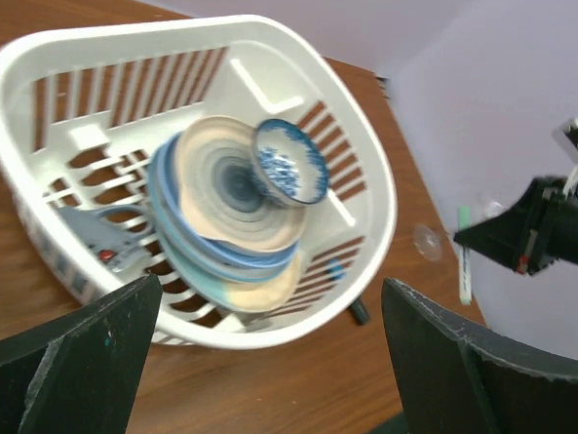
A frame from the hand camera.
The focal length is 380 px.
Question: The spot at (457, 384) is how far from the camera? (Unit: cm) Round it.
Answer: 8 centimeters

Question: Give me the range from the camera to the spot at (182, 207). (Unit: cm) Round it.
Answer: 38 centimeters

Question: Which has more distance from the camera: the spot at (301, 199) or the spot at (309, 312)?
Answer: the spot at (301, 199)

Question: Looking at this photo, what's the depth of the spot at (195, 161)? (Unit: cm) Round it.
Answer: 44 centimeters

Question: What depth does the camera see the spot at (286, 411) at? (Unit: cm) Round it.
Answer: 45 centimeters

